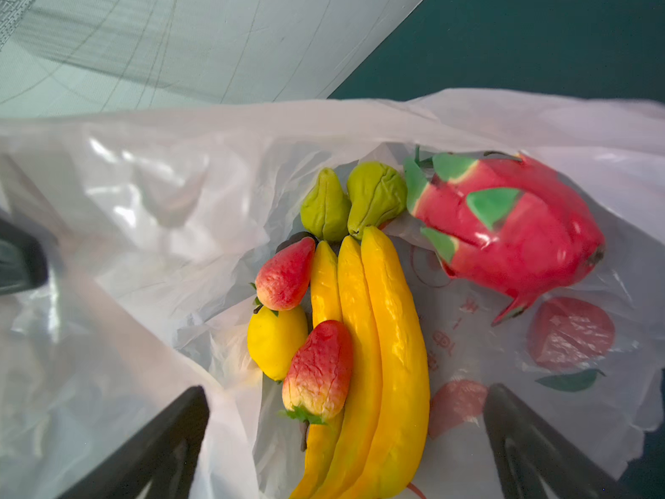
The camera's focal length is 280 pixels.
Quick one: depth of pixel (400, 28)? 50.7 cm.
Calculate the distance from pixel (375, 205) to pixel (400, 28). 42.2 cm.
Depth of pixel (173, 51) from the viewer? 45.4 cm.
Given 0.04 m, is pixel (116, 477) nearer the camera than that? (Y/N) N.
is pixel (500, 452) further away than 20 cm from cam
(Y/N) N.
